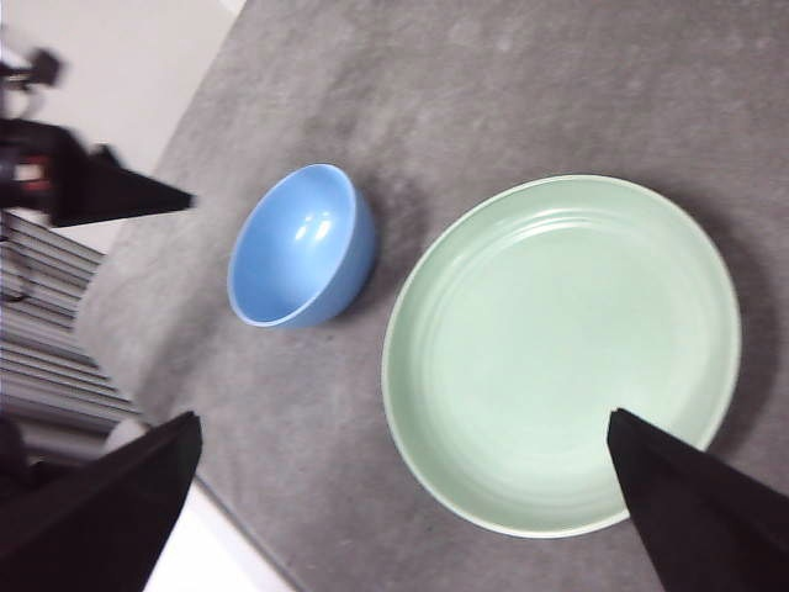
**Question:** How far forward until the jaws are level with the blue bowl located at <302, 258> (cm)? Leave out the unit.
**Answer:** 35.9

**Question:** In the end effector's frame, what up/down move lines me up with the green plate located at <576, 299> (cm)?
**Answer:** down: 4.6

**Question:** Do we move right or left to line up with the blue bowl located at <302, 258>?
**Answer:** left

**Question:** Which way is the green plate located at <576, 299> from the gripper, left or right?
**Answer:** right

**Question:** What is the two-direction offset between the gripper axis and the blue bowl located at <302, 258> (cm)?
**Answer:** left: 8.9 and down: 7.4

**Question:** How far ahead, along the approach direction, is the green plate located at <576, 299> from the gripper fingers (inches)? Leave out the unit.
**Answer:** 7.6

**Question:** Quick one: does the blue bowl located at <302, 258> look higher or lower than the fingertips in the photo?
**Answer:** higher

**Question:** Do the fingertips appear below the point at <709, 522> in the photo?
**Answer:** no

